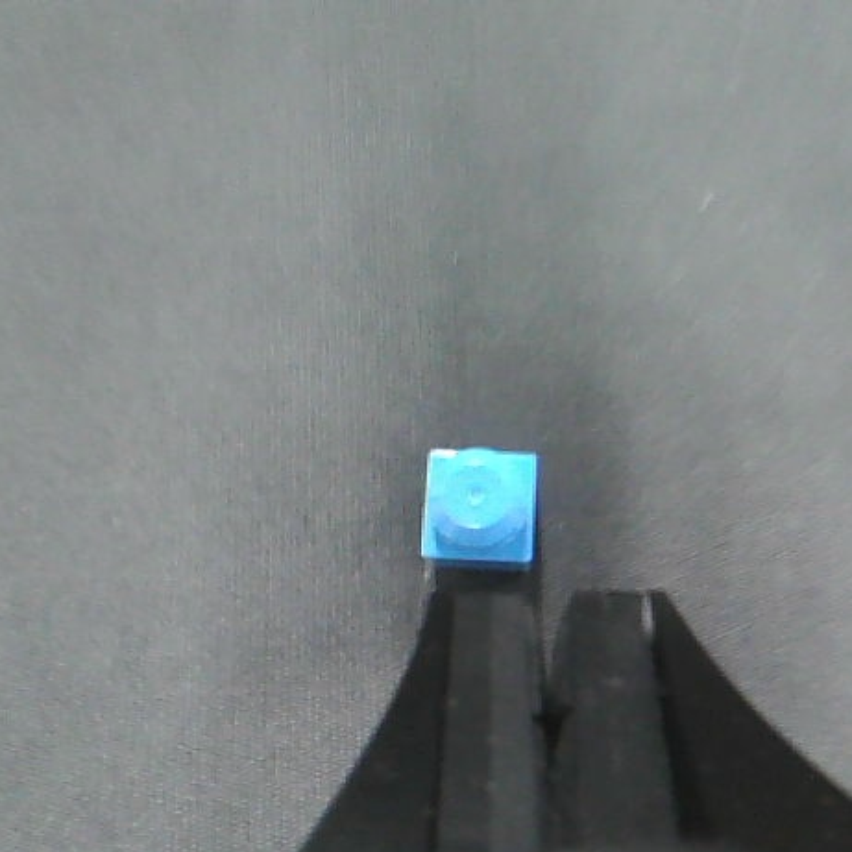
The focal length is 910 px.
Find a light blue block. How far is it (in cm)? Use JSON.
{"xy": [479, 494], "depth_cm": 24.7}
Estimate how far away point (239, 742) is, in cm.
28.0
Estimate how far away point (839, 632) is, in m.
0.30
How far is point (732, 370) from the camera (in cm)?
31.9
